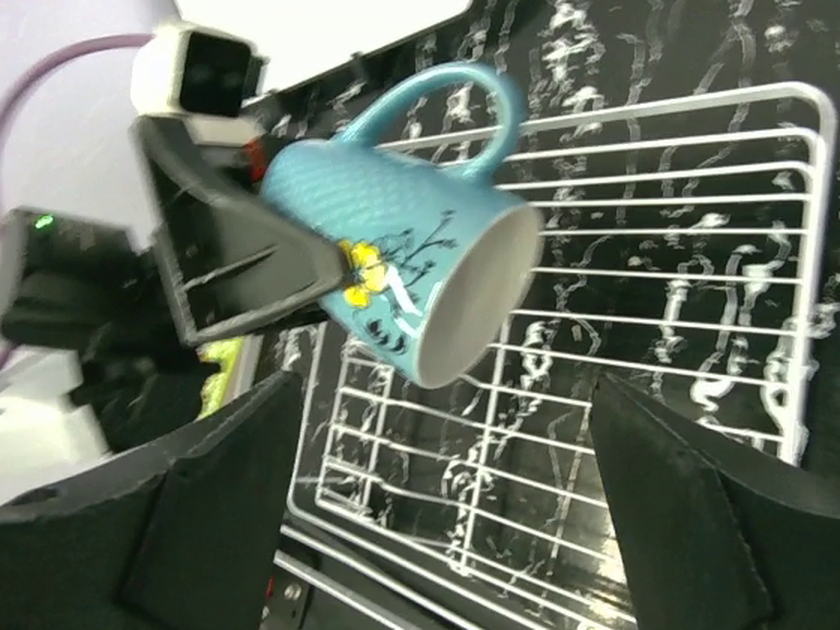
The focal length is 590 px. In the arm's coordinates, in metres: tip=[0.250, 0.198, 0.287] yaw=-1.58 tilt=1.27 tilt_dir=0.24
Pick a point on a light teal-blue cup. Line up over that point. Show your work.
Light teal-blue cup: at (398, 281)
Where the gripper would land: (735, 446)
Gap right in the image ~ -0.038 m
Gap up in the image ~ 0.045 m
Image right, in the arm's axes = (cos(yaw), sin(yaw)) = (cos(-1.58), sin(-1.58)) = (-0.009, -1.000)
Image up, in the arm's axes = (-sin(yaw), cos(yaw)) = (1.000, -0.009)
Move = gap right * image right + gap up * image up = -0.038 * (-0.009, -1.000) + 0.045 * (1.000, -0.009) = (0.045, 0.038) m
New position = tip + move = (0.250, 0.198) + (0.045, 0.038) = (0.295, 0.236) m
Distance to move = sqrt(0.045**2 + 0.038**2) = 0.059 m
Lined up already (within 0.02 m)? 0.059 >= 0.02, so no
